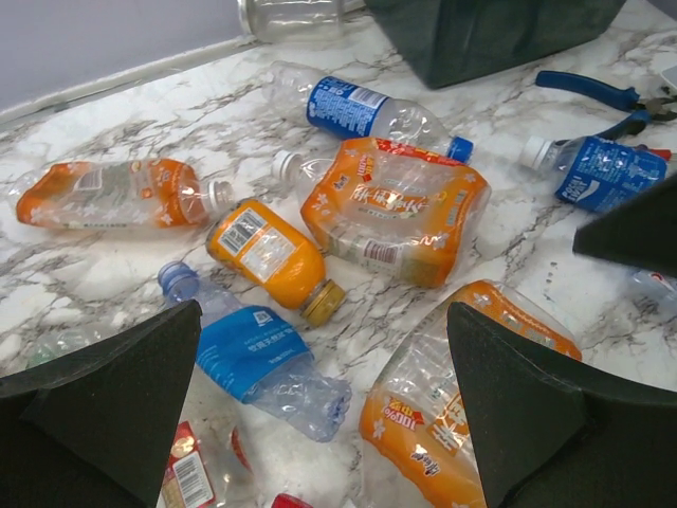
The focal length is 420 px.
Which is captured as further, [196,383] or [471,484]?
[196,383]

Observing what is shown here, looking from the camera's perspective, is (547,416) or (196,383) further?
(196,383)

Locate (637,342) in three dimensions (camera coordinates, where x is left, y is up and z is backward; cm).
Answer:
(-25.0, -7.0, -34.7)

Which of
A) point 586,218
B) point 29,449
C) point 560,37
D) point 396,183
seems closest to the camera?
point 29,449

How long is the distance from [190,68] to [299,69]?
0.178 meters

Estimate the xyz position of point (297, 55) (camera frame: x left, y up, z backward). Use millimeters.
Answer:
(57, 263, -533)

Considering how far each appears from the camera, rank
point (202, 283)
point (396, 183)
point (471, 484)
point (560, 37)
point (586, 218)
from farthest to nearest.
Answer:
1. point (560, 37)
2. point (586, 218)
3. point (396, 183)
4. point (202, 283)
5. point (471, 484)

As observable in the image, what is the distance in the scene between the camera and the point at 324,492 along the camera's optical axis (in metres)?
0.304

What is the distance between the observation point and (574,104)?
476 millimetres

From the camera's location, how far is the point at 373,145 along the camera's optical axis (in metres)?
0.386

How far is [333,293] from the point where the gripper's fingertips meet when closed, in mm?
188

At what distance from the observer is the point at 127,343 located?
0.103 meters

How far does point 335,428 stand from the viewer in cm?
28.2

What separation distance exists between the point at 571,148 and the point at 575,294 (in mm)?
135

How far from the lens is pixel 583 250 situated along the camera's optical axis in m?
0.179

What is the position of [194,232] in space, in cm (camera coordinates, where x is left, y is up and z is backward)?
(14.7, 2.7, -41.2)

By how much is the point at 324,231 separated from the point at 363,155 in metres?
0.085

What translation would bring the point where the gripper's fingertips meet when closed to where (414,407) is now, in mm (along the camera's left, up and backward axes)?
(-53, -77, -119)

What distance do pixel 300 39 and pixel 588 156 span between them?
382 millimetres

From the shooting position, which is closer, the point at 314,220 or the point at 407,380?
the point at 407,380

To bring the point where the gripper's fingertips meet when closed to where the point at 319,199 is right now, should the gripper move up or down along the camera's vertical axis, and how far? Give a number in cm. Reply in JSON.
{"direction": "up", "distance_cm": 7.1}

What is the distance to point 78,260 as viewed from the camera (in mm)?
402

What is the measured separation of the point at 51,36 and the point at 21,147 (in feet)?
0.435

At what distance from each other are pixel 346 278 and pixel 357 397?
0.106 meters

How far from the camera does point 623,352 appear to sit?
13.53 inches

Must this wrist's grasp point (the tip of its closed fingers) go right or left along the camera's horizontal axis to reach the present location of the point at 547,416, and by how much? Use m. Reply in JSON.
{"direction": "right", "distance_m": 0.045}

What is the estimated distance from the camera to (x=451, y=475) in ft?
0.808
